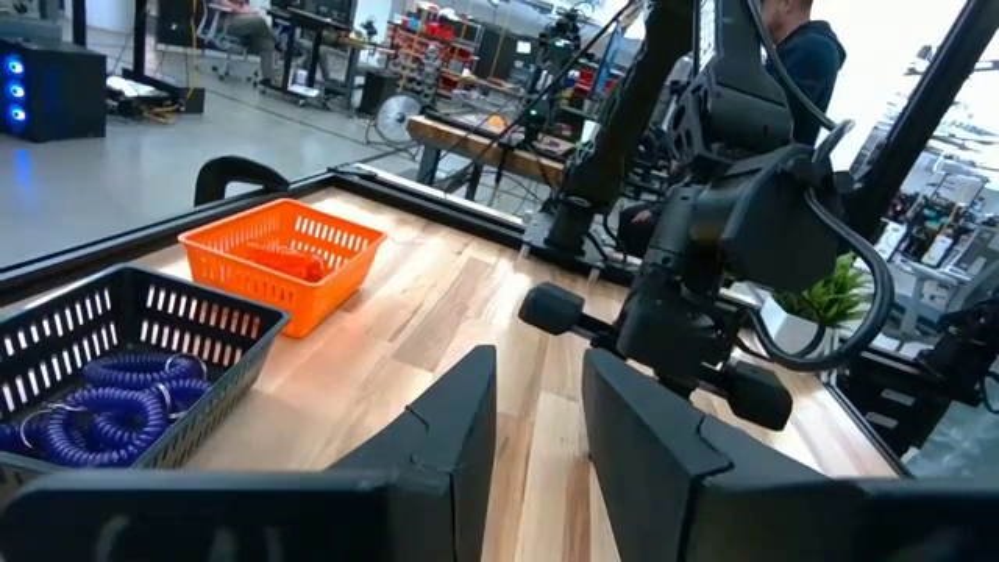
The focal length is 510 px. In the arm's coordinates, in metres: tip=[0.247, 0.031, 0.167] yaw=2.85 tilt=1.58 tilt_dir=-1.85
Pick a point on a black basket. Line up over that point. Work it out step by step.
Black basket: at (133, 309)
Going straight down, the gripper lands: below the image
Error right in the image: about -0.223 m
Error up in the image: about 0.205 m
Image right, in the arm's axes = (cos(yaw), sin(yaw)) = (cos(2.85), sin(2.85)) = (-0.958, 0.287)
Image up, in the arm's axes = (-sin(yaw), cos(yaw)) = (-0.287, -0.958)
Move = error right * image right + error up * image up = -0.223 * (-0.958, 0.287) + 0.205 * (-0.287, -0.958) = (0.155, -0.260) m
Target = tip + move = (0.247, 0.031) + (0.155, -0.260) = (0.402, -0.229) m
Length of the move = sqrt(0.155^2 + (-0.260)^2) = 0.303 m
Lined up already (within 0.02 m)? 0.303 >= 0.02, so no
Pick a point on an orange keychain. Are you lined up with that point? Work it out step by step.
Orange keychain: at (303, 259)
Going straight down, the gripper lands: below the image
Error right in the image: about -0.167 m
Error up in the image: about 0.348 m
Image right, in the arm's axes = (cos(yaw), sin(yaw)) = (cos(2.85), sin(2.85)) = (-0.958, 0.287)
Image up, in the arm's axes = (-sin(yaw), cos(yaw)) = (-0.287, -0.958)
Move = error right * image right + error up * image up = -0.167 * (-0.958, 0.287) + 0.348 * (-0.287, -0.958) = (0.060, -0.381) m
Target = tip + move = (0.247, 0.031) + (0.060, -0.381) = (0.307, -0.350) m
Length of the move = sqrt(0.060^2 + (-0.381)^2) = 0.386 m
Lined up (within 0.02 m)? 0.386 >= 0.02, so no
